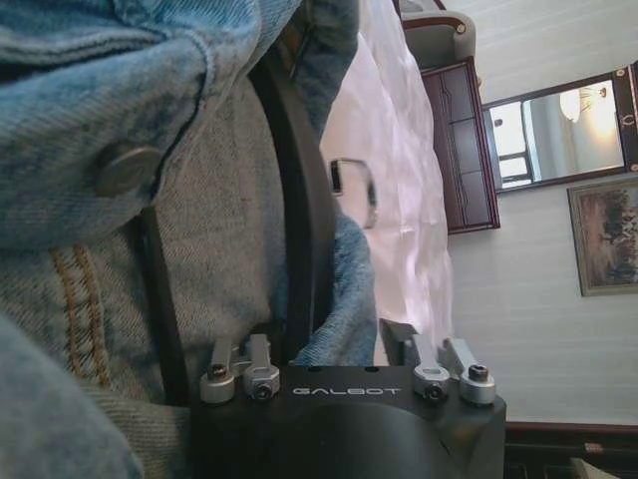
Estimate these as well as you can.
Q: What is the distance between the camera and the spot at 358,176 (inches)?
A: 14.0
